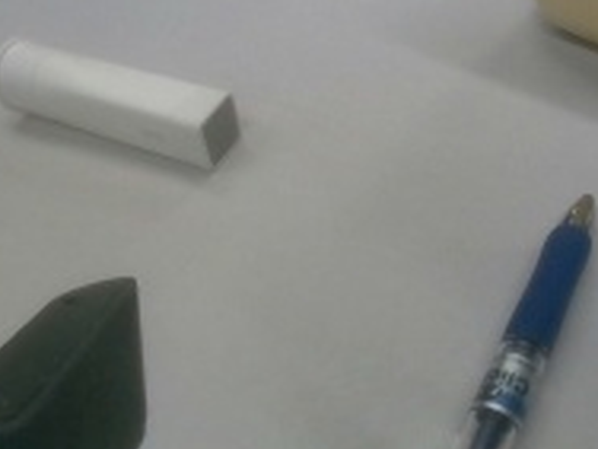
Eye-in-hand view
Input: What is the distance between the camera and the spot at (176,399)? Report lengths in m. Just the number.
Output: 0.172
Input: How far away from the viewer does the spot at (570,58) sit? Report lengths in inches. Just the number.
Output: 9.5
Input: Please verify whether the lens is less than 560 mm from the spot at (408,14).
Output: Yes
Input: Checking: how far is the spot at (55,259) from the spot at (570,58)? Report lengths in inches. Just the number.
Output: 7.3
